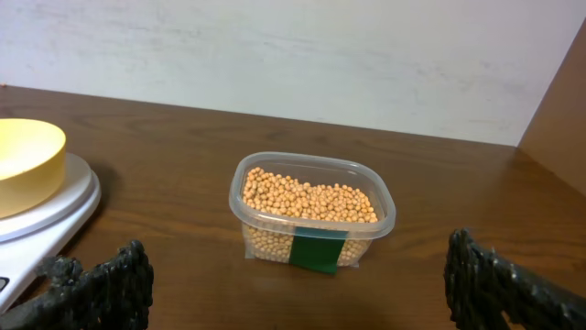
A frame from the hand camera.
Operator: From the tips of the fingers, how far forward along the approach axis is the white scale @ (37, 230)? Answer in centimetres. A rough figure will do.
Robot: around 14 centimetres
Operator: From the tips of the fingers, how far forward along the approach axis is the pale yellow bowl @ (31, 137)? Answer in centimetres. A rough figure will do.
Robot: around 21 centimetres
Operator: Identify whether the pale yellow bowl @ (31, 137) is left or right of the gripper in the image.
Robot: left
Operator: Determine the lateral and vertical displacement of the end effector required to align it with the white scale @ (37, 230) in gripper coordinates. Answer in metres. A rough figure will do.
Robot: left: 0.23 metres and down: 0.09 metres
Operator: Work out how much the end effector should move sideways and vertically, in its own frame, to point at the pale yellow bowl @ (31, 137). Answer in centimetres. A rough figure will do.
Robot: left: 27 centimetres and down: 3 centimetres
